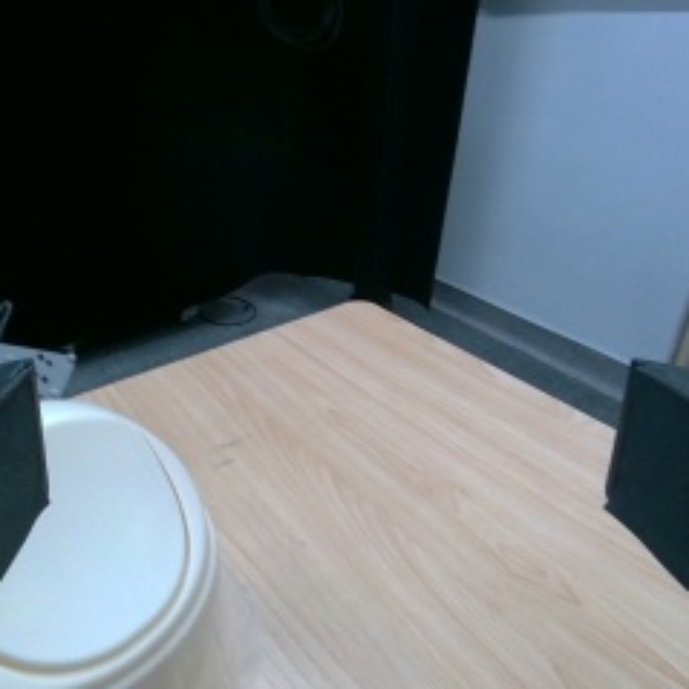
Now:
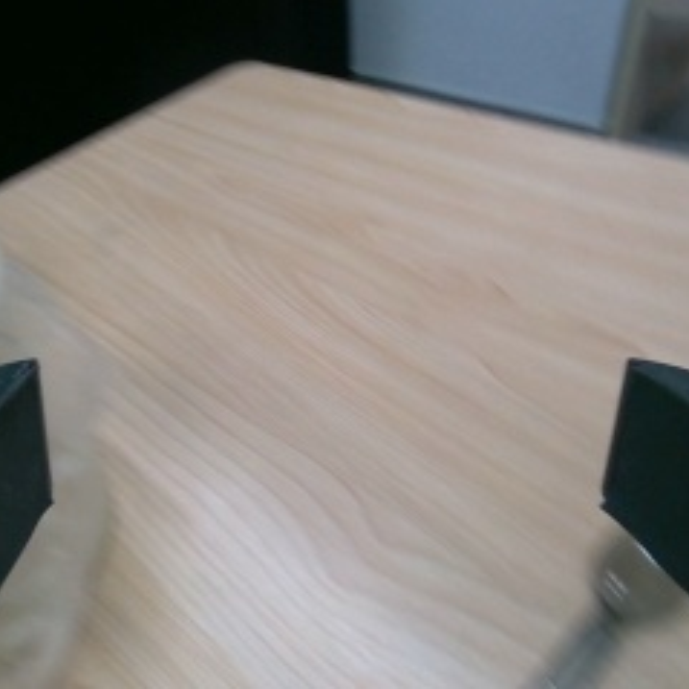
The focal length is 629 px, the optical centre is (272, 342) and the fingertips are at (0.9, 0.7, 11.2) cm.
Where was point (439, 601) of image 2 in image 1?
out of view
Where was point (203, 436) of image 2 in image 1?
[305, 677]
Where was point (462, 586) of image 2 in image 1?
out of view
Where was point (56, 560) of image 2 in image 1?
out of view
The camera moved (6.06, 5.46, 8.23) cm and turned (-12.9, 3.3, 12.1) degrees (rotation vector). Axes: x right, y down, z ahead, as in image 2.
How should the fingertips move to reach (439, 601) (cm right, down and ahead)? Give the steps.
In image 1: out of view, so can't triangulate
Depth by eye ≈ 23.2 cm
Right of the camera = (x - centre x) * depth / focal length = (439 - 272) * 23.2 / 629 = 6.2 cm
Down from the camera = (y - centre y) * depth / focal length = (601 - 342) * 23.2 / 629 = 9.6 cm
Offset = (right, down, depth) - fingertips = (6.2, 9.6, 23.2) - (0.9, 0.7, 11.2) = (5.3, 8.9, 12.0) cm
Between the fingers? no
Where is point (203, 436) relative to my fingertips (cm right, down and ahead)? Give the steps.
In image 1: (305, 677)
Lens distortion: small
Corrected for the turn = (305, 677) rotated by (12.9, -3.3, -12.1) degrees = (317, 503)
Disparity in x = 317 - 203 = 114 px
Pixels from centre = 317 - 272 = 45 px
Depth = (focal length * move right - pixels from centre * move ahead) / disparity = (629 * 6.06 - 45 * 8.23) / 114 = (3811.74 - 370.35) / 114 = 3441.39 / 114 = 30.2 cm
Right of the camera = (x - centre x) * depth / focal length = (203 - 272) * 30.2 / 629 = -3.3 cm
Down from the camera = (y - centre y) * depth / focal length = (436 - 342) * 30.2 / 629 = 4.5 cm
Offset = (right, down, depth) - fingertips = (-3.3, 4.5, 30.2) - (0.9, 0.7, 11.2) = (-4.2, 3.8, 19.0) cm
Between the fingers? no
